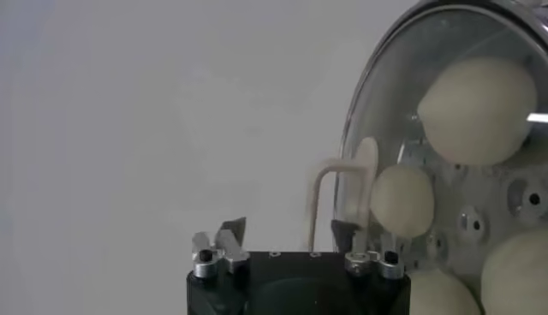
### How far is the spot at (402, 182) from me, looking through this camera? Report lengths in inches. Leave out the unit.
11.3

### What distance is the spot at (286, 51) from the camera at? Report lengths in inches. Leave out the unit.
19.1

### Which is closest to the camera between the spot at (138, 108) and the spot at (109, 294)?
spot at (138, 108)

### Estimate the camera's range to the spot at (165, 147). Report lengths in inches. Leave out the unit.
20.1

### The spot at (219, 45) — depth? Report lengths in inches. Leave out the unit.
18.6

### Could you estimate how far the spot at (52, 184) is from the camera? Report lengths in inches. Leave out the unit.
20.3

